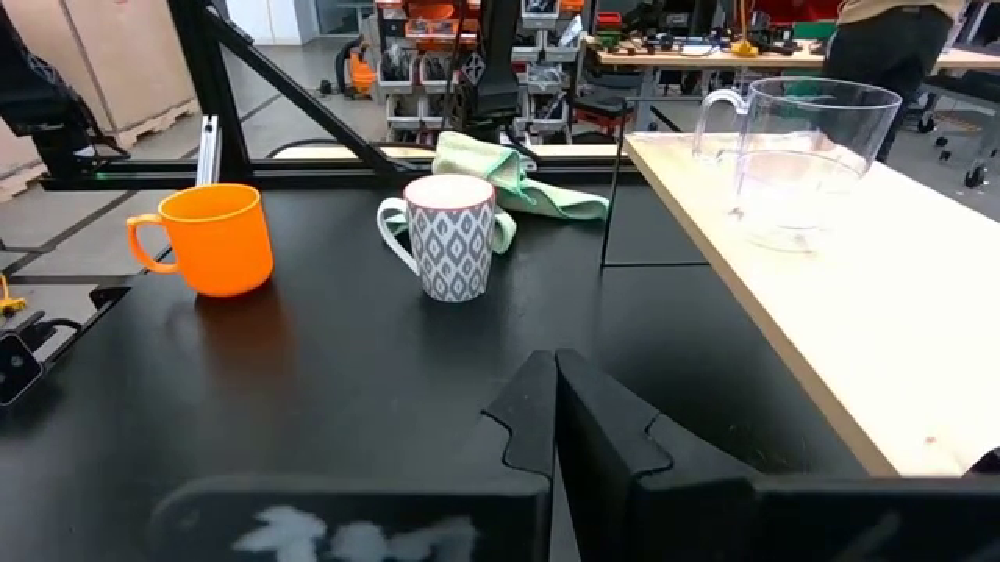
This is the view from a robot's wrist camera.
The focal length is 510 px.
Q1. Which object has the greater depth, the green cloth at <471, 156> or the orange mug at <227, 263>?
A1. the green cloth

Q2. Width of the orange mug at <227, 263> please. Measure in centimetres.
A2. about 12.5 centimetres

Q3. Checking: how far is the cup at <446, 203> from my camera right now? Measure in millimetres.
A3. about 445 millimetres

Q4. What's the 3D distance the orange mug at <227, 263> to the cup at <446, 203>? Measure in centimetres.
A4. about 21.7 centimetres

